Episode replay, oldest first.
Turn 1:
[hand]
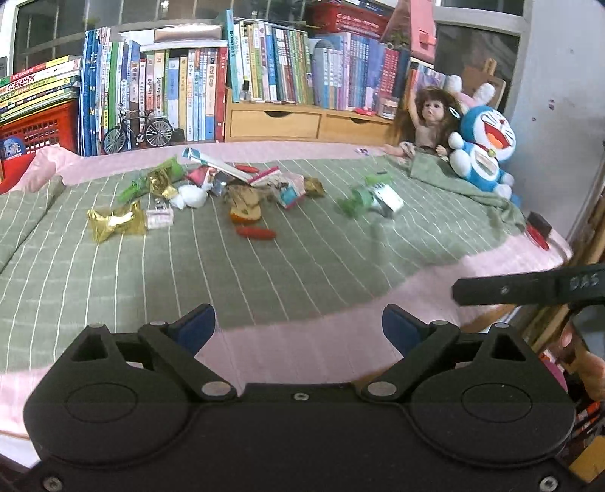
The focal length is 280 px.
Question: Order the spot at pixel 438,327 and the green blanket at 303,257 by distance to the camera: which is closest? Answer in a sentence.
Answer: Out of the spot at pixel 438,327 and the green blanket at 303,257, closest to the camera is the spot at pixel 438,327.

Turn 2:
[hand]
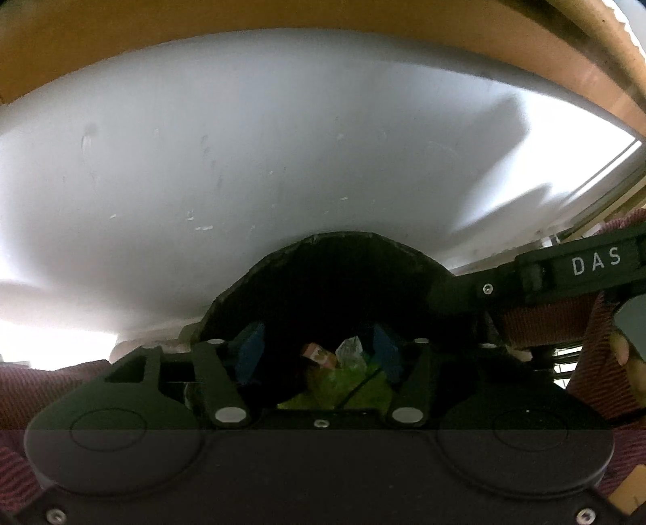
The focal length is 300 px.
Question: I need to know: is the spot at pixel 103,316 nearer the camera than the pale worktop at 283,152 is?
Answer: No.

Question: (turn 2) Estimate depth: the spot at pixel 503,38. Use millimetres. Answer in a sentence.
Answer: The distance from the camera to the spot at pixel 503,38 comes out to 87 mm.

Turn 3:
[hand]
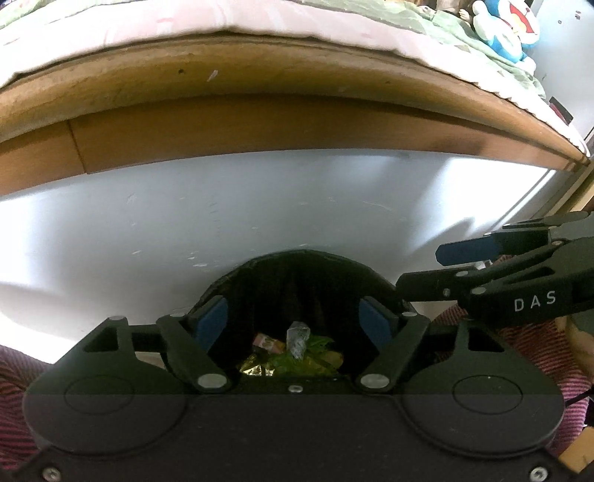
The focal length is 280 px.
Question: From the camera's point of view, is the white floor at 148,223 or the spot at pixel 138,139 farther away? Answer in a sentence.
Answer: As for the spot at pixel 138,139 and the white floor at 148,223, the farther away is the white floor at 148,223.

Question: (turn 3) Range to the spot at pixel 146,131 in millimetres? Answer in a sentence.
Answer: The range from the camera to the spot at pixel 146,131 is 107 mm.

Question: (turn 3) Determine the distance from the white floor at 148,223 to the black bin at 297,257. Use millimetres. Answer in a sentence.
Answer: The direct distance between the white floor at 148,223 and the black bin at 297,257 works out to 161 mm.

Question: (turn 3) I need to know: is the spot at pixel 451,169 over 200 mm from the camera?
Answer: Yes.

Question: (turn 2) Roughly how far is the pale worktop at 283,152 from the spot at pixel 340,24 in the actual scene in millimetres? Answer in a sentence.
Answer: Taking depth into account, the pale worktop at 283,152 and the spot at pixel 340,24 are 90 mm apart.

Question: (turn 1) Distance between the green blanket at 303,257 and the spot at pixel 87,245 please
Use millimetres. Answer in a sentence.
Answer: The straight-line distance between the green blanket at 303,257 and the spot at pixel 87,245 is 253 mm.

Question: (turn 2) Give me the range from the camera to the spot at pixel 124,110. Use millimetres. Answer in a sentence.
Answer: In camera coordinates, the spot at pixel 124,110 has a depth of 98 mm.

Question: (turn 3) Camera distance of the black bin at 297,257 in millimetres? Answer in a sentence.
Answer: The estimated depth of the black bin at 297,257 from the camera is 299 mm.

